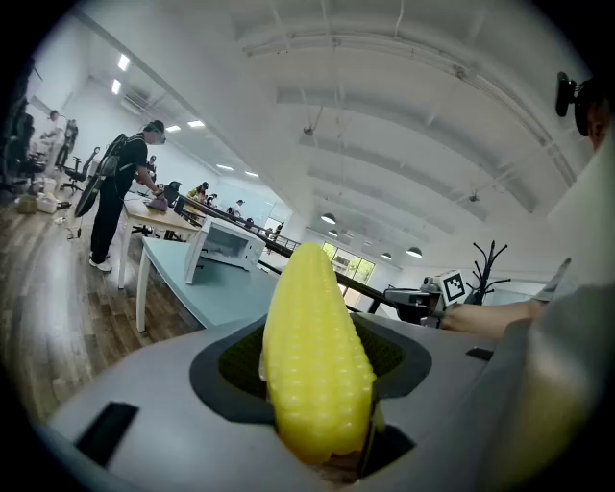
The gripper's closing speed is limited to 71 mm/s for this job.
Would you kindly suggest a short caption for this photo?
Gripper holding corn in a busy workspace
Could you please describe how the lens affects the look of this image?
Strong fisheye distortion with dark corners
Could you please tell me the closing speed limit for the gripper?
The gripper's closing speed is limited to 71 mm/s.
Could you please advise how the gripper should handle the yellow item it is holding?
Please hold it with a gentle, steady grip so that it doesn't slip or get squashed.
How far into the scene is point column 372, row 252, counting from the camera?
6.50 meters
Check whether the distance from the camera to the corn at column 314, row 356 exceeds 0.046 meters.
yes
